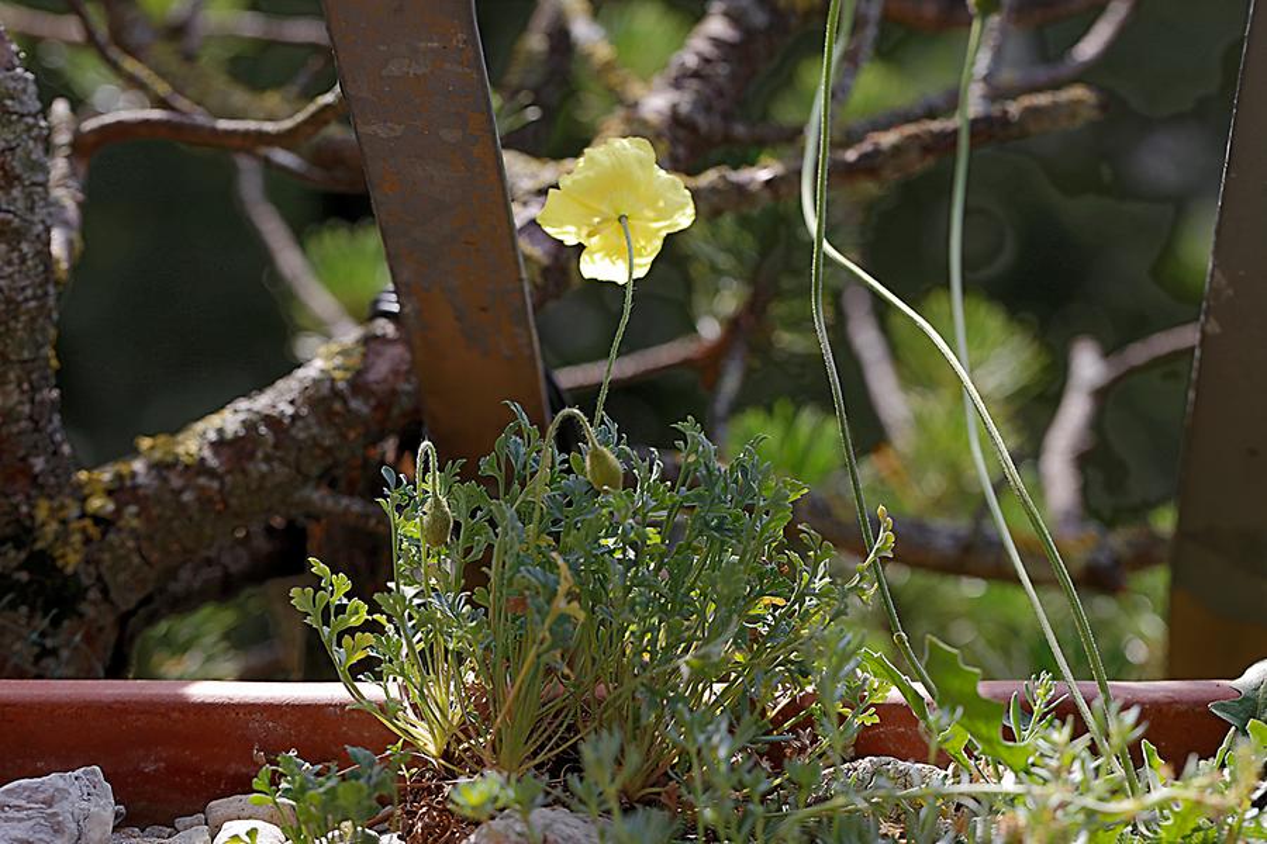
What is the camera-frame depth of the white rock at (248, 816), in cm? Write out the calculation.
Edge pixels: (203, 815), (292, 815)
True size across the line of sight ≈ 2.3 cm
Apparent size = 292 − 203 = 89 px
Focal length ≈ 5710 px
Distance = focal length × true size ÷ apparent size = 5710 × 2.3 ÷ 89 = 147.6 cm
